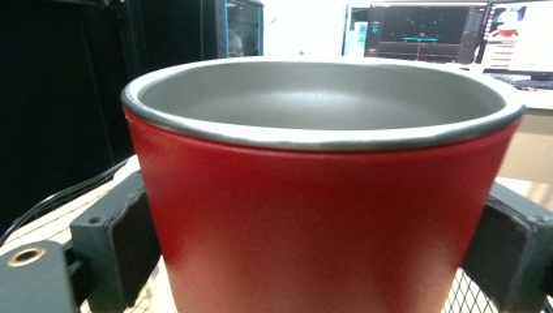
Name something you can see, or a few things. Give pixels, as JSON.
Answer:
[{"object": "red cup", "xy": [320, 215]}]

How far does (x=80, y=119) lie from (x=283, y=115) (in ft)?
4.324

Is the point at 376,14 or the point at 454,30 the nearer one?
the point at 454,30

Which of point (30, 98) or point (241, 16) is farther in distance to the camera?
point (241, 16)

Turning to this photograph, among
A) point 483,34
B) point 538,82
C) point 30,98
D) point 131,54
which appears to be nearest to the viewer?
point 30,98

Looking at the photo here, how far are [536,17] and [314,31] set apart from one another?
2.948 meters

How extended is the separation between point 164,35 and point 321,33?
3.227 meters

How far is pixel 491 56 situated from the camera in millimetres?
1557

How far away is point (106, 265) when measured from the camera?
0.067 m

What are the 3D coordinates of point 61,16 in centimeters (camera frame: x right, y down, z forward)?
(-78.0, -51.0, 102.6)

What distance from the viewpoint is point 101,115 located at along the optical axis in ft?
4.066

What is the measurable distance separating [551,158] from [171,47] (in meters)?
1.852

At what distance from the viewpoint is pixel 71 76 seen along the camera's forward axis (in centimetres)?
109.3

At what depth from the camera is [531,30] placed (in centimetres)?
146.6

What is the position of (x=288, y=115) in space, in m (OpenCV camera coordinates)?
(0.006, -0.018, 0.122)

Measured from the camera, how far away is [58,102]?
3.490 feet

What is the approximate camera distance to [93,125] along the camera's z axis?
1.213m

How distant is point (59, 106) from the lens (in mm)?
1069
